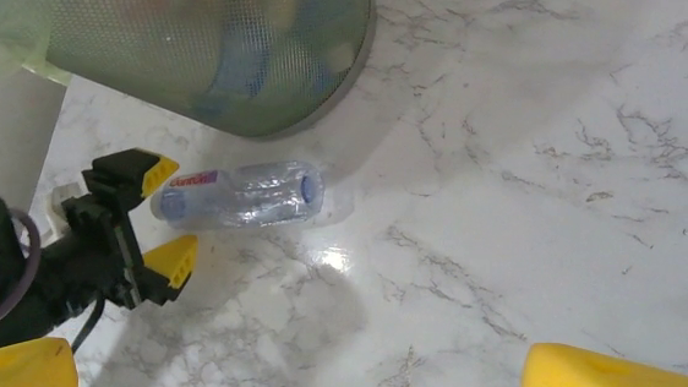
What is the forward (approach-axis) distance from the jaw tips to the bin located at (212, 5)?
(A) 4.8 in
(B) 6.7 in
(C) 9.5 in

C

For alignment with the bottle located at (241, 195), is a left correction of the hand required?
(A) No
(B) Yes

B

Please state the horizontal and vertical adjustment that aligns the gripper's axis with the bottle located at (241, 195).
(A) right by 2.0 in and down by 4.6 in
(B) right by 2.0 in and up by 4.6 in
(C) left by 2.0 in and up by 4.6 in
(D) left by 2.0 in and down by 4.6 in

D

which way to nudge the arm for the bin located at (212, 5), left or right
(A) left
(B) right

A

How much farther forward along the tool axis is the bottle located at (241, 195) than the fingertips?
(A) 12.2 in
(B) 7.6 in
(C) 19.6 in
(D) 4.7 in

A

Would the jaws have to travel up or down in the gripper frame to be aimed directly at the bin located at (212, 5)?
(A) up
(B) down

A

